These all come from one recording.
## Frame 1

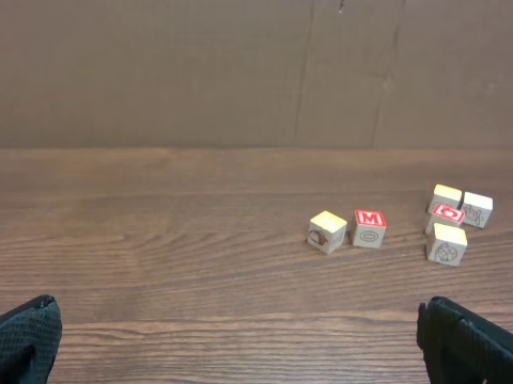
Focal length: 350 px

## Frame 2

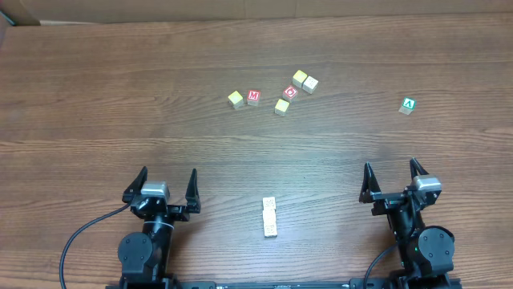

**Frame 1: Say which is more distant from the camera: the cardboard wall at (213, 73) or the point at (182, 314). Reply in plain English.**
The farther one is the cardboard wall at (213, 73).

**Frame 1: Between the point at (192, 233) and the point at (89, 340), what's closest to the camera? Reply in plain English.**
That would be the point at (89, 340).

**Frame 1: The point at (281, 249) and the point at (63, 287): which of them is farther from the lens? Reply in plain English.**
It would be the point at (281, 249).

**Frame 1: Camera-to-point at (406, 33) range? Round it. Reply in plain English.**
The depth is 57 centimeters.

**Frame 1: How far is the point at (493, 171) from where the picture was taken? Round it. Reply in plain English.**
I'd estimate 60 centimeters.

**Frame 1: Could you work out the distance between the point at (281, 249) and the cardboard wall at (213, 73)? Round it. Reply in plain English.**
About 33 centimeters apart.

